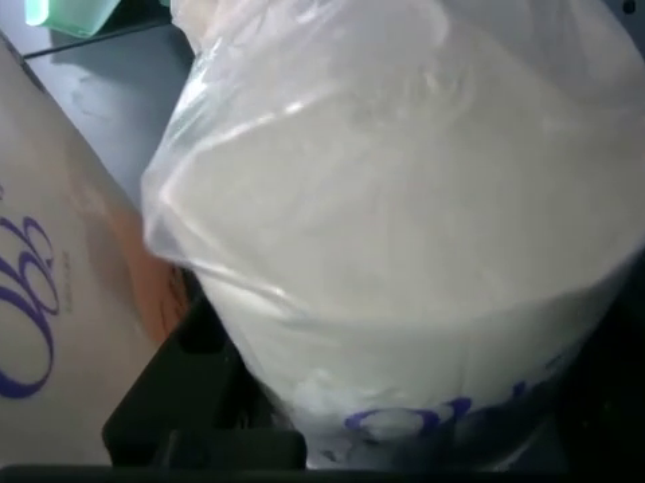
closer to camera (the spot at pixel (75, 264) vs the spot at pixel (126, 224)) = The spot at pixel (75, 264)
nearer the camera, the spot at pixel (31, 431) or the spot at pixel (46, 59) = The spot at pixel (31, 431)
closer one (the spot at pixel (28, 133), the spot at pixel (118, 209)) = The spot at pixel (28, 133)
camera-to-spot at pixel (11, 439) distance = 8.3 centimetres
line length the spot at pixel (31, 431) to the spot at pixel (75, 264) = 4.9 centimetres
